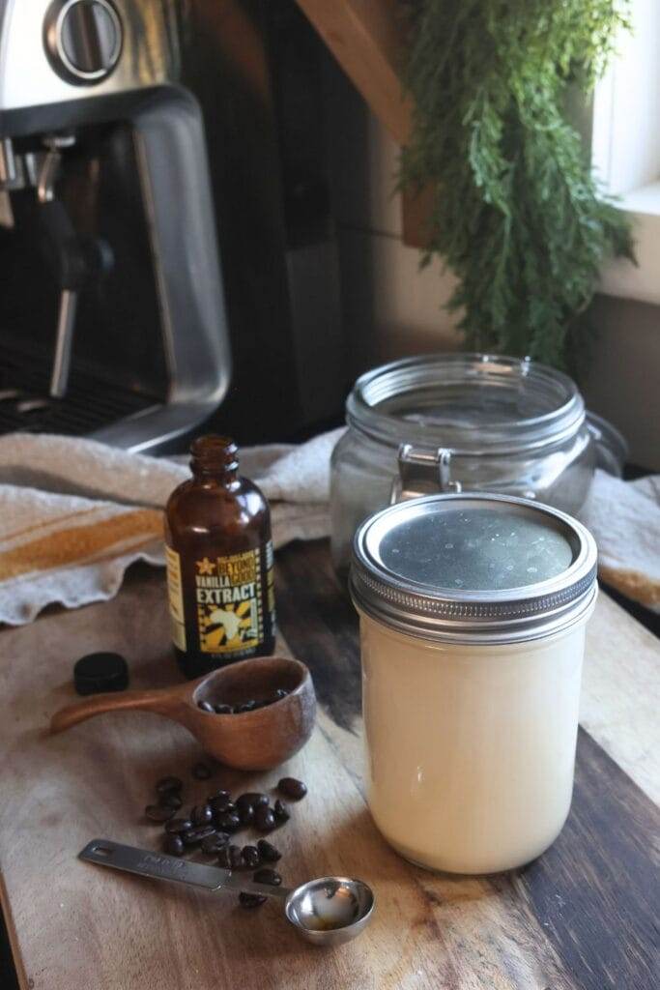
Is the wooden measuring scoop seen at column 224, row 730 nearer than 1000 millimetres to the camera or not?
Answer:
Yep.
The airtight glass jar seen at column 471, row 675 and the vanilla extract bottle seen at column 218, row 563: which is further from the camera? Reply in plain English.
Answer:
Ranking the airtight glass jar seen at column 471, row 675 and the vanilla extract bottle seen at column 218, row 563 by depth, the farther comes out as the vanilla extract bottle.
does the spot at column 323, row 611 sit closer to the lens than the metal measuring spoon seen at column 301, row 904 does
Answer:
Nope.
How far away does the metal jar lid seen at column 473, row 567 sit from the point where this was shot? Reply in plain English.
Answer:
The camera is separated from the metal jar lid seen at column 473, row 567 by 639 millimetres.
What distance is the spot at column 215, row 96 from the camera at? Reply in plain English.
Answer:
Judging by eye, the spot at column 215, row 96 is 1009 millimetres from the camera.
